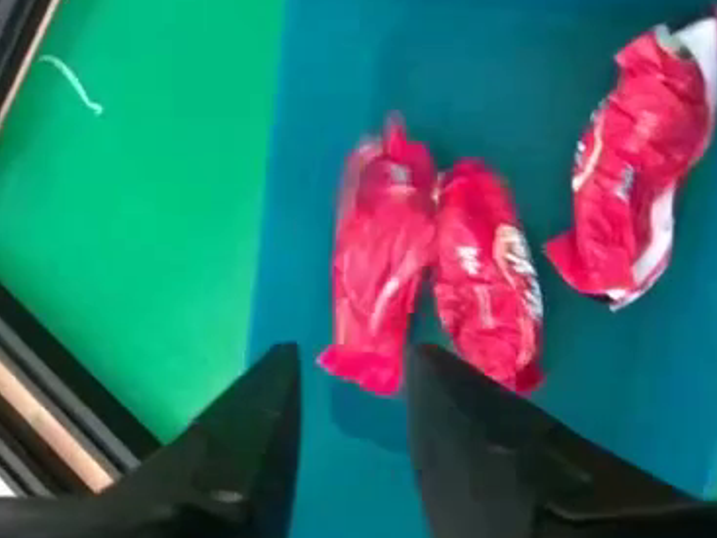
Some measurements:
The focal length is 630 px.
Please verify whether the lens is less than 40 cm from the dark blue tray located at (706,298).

yes

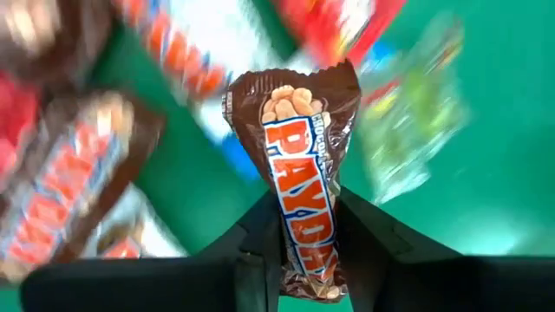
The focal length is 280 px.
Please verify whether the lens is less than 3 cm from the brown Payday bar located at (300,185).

no

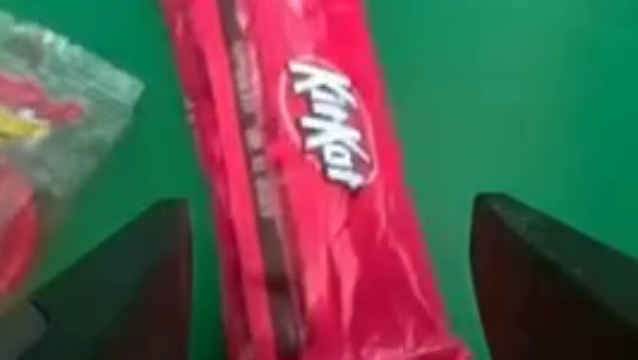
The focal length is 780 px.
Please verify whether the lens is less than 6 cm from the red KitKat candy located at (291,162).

no

